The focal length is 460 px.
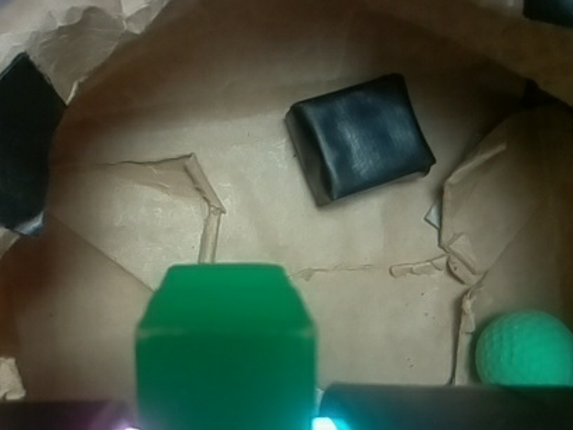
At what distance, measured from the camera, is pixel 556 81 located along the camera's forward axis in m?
0.162

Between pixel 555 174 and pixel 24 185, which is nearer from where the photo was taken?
pixel 24 185

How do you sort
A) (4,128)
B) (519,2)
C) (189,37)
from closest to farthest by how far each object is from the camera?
(4,128), (519,2), (189,37)

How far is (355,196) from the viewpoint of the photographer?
21.2 cm

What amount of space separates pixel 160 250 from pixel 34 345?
6.9cm

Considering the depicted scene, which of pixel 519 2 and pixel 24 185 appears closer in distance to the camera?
pixel 24 185

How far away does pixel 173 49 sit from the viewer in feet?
0.572

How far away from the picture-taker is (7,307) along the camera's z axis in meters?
0.178

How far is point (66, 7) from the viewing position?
101 millimetres

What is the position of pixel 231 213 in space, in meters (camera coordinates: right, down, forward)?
(-0.023, -0.001, 0.201)

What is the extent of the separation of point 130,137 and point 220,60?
49 mm

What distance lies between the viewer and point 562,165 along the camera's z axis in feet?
0.713

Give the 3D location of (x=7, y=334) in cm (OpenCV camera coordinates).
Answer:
(-11.8, 5.0, 17.7)

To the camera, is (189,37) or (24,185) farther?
(189,37)

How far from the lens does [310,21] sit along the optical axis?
0.610 feet

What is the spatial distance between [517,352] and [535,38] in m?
0.125

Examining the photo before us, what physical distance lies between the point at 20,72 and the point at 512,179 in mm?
202

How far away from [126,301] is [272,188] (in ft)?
0.262

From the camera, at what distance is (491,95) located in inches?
8.76

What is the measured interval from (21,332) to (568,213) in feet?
0.807

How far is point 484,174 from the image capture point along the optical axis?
219 mm

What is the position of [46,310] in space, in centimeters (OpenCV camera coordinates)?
(-10.1, 4.0, 18.1)

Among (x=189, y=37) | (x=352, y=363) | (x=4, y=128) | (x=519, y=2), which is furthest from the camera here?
(x=352, y=363)
